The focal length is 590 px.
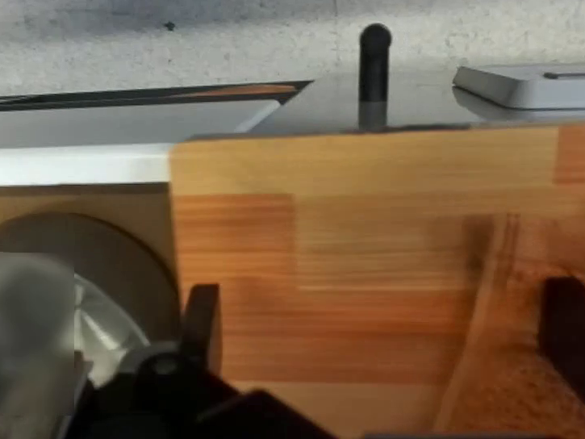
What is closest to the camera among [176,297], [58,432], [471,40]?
[58,432]

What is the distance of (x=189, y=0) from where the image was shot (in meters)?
0.72

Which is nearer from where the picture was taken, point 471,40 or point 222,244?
point 222,244

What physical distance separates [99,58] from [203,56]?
13.5 cm

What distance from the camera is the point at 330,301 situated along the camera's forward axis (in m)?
0.18

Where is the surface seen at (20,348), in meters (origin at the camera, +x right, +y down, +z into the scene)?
(-0.136, 0.064, 0.292)

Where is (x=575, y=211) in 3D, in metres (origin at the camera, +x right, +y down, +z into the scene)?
(0.077, -0.002, 0.163)

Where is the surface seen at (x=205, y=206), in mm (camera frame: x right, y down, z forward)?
(-26, -4, 174)

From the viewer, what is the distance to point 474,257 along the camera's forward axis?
0.553ft

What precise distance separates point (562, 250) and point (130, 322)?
16.0 cm

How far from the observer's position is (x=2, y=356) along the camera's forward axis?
0.936 ft

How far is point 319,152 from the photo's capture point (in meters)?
0.17

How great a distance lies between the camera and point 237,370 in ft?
0.61

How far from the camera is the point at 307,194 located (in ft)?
0.56

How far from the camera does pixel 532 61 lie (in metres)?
0.70

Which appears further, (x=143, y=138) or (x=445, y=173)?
(x=143, y=138)

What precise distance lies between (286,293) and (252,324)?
1.5 cm

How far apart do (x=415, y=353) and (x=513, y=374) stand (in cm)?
2.8

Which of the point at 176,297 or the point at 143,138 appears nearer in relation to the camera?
the point at 143,138

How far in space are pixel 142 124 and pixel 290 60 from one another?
539mm

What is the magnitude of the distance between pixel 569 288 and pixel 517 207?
2.6cm

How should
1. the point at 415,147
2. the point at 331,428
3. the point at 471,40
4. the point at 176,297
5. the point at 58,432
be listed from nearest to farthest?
the point at 58,432 < the point at 415,147 < the point at 331,428 < the point at 176,297 < the point at 471,40

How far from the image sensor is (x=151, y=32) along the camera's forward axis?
739 mm
